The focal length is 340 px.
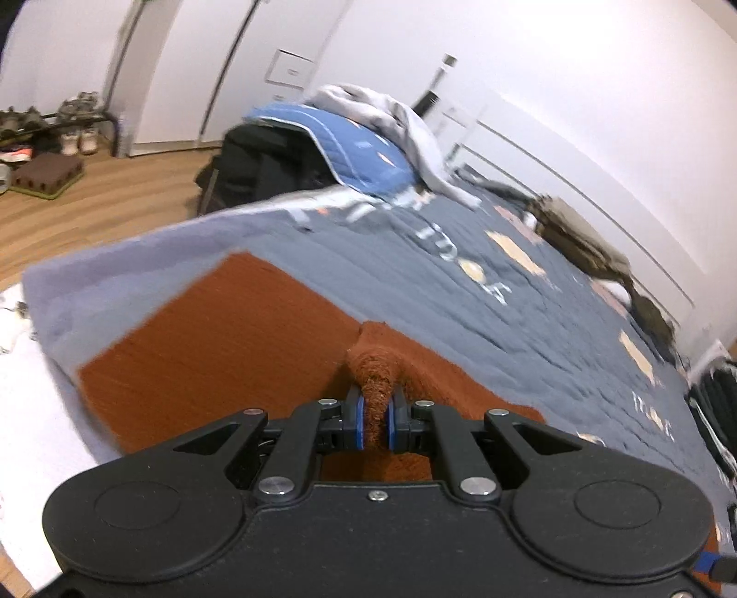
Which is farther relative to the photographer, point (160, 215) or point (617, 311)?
point (617, 311)

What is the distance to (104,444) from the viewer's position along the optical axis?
13.9cm

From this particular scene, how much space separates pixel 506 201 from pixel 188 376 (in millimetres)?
1629

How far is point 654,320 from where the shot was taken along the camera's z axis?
1.249 m

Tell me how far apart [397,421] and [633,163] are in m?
2.003

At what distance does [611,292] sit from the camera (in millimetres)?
1355

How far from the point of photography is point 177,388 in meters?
0.179

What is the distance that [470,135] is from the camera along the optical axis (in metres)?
1.651

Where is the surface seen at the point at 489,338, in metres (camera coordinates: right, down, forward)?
(0.143, 0.044, 0.429)

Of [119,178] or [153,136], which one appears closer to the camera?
[119,178]

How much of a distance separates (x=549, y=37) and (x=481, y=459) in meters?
2.121

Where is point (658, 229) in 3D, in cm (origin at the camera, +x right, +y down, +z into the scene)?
(152.7, -41.1, 139.5)

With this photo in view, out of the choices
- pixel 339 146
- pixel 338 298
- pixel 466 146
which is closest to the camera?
pixel 338 298

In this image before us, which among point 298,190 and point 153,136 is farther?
point 153,136

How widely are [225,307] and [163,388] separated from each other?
0.085 metres

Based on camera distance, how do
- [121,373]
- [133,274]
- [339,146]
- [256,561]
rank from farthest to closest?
[339,146]
[133,274]
[121,373]
[256,561]

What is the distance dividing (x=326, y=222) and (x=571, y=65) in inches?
71.69

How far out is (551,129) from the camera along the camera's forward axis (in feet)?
4.842

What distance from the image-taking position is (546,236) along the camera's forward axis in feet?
4.492

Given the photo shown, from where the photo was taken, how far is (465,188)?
4.365 feet

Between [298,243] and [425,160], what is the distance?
2.332 feet

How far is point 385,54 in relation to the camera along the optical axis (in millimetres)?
1669

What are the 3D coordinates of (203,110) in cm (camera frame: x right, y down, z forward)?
(-87.3, -96.7, 136.1)
